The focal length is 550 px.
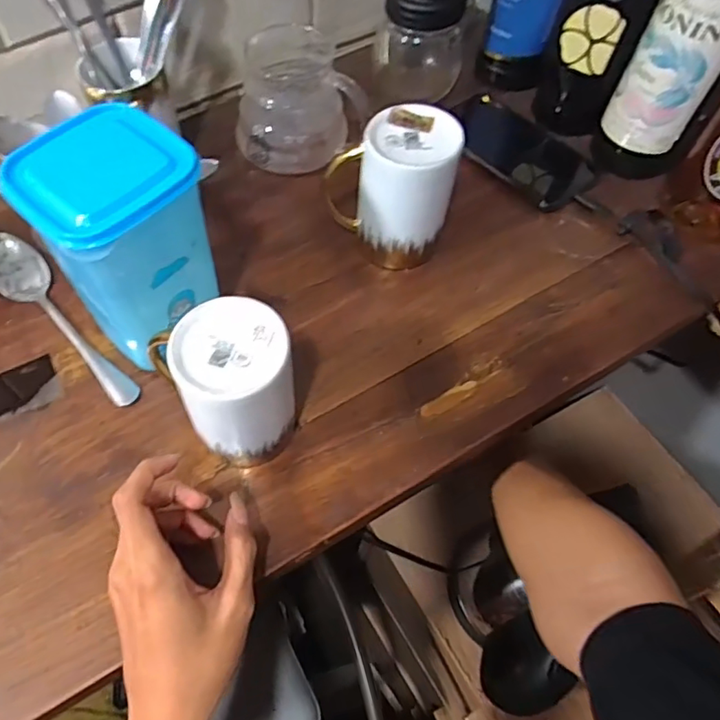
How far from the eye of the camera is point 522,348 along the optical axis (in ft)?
1.45

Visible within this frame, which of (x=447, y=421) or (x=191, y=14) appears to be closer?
(x=447, y=421)

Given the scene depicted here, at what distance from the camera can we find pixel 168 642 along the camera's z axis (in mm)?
266

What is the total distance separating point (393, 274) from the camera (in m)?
0.47

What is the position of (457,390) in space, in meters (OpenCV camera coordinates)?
(0.069, 0.024, 0.419)

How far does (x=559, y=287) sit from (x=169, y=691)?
40.0cm

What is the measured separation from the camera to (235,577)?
0.977 feet

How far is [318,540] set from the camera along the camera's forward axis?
0.35 m

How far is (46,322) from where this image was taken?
1.374ft

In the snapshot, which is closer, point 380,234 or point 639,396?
point 380,234

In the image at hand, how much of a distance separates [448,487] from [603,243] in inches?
13.18

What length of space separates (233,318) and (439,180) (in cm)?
19.1

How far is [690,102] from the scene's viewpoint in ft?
1.56

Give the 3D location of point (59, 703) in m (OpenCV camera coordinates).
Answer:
(-0.174, 0.199, 0.288)

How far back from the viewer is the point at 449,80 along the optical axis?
0.59m

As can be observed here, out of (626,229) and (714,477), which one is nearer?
(626,229)

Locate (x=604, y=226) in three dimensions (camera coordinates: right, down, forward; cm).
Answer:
(20.3, -11.0, 50.7)

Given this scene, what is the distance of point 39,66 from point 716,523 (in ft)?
2.81

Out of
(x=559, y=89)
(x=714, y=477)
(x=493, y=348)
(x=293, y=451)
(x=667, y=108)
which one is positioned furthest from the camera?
(x=714, y=477)

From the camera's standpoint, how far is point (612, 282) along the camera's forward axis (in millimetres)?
479

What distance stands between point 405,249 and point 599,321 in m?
0.16

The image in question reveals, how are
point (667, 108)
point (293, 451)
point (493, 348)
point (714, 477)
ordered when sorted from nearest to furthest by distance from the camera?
point (293, 451)
point (493, 348)
point (667, 108)
point (714, 477)

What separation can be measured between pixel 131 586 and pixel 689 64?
52.3 cm
